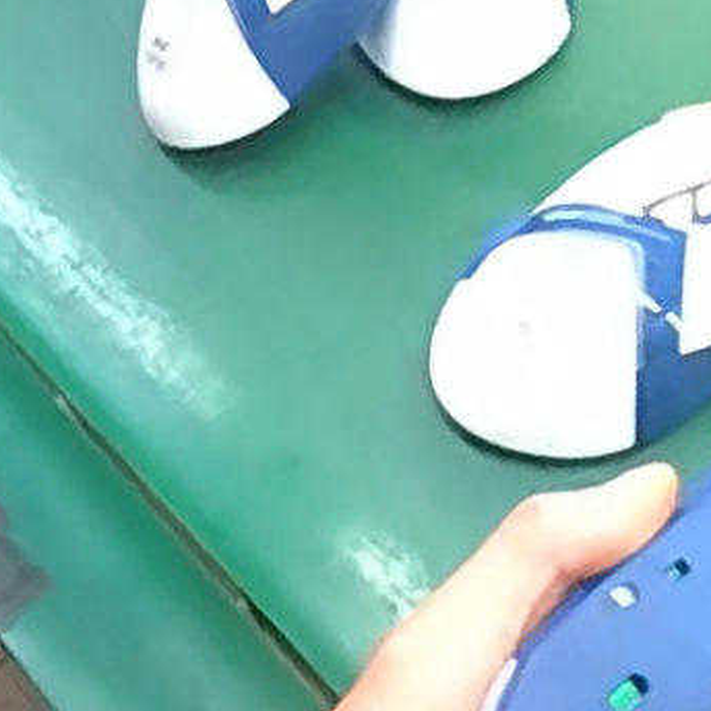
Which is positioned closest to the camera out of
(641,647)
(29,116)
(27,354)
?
(641,647)

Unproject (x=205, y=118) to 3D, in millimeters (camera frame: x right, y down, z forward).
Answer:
(-46, -73, 417)

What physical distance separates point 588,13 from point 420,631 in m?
0.252

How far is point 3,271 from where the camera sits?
426 millimetres

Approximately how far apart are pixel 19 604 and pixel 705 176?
0.210 meters

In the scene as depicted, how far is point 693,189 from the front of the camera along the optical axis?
1.173 ft

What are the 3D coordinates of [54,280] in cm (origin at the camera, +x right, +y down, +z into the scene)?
(-9.4, -2.3, 42.2)

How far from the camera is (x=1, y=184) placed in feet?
1.464

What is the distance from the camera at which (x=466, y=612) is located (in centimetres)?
26.5

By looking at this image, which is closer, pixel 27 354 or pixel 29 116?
pixel 27 354

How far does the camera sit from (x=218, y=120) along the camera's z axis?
1.367 ft

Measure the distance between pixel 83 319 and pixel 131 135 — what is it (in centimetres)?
7.5

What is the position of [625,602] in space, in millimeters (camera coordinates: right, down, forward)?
(51, 46, 266)

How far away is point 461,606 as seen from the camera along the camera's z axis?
26.6cm

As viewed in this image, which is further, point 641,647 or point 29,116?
point 29,116

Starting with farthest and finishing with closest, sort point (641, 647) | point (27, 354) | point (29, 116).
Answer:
point (29, 116)
point (27, 354)
point (641, 647)

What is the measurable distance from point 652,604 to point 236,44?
219 mm

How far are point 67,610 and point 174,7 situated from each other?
184mm

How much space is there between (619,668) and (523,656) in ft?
0.058

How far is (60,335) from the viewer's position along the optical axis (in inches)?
16.20

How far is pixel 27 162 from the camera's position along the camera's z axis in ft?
1.498

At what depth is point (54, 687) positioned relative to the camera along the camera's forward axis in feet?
1.118

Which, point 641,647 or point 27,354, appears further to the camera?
point 27,354
